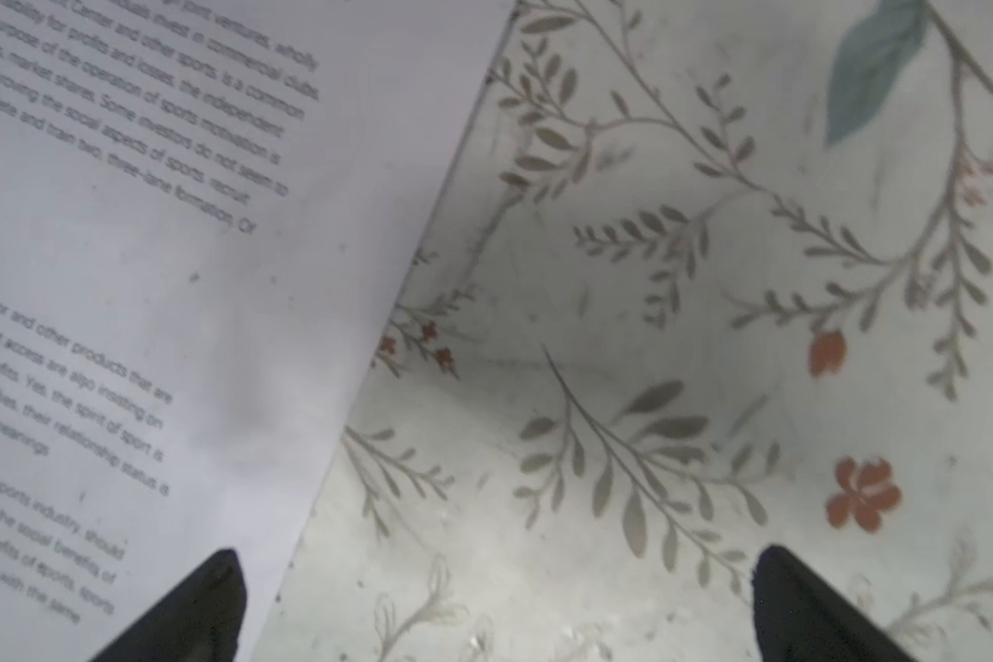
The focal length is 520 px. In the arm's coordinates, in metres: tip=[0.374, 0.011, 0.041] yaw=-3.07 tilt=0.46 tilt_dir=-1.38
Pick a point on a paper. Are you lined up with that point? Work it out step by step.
Paper: at (125, 54)
Where the gripper would land: (500, 513)
Offset right in the picture ≈ -0.090 m
Offset up in the picture ≈ 0.103 m
Picture right, in the arm's axes = (cos(yaw), sin(yaw)) = (cos(-3.07), sin(-3.07)) = (-0.997, -0.072)
Picture up, in the arm's axes = (-sin(yaw), cos(yaw)) = (0.072, -0.997)
Move = offset right * picture right + offset up * picture up = -0.090 * (-0.997, -0.072) + 0.103 * (0.072, -0.997) = (0.097, -0.096) m
Goal = tip + move = (0.374, 0.011) + (0.097, -0.096) = (0.471, -0.085) m
Distance to move = sqrt(0.097^2 + (-0.096)^2) = 0.136 m
Lined up (within 0.02 m)? 0.136 >= 0.02, so no
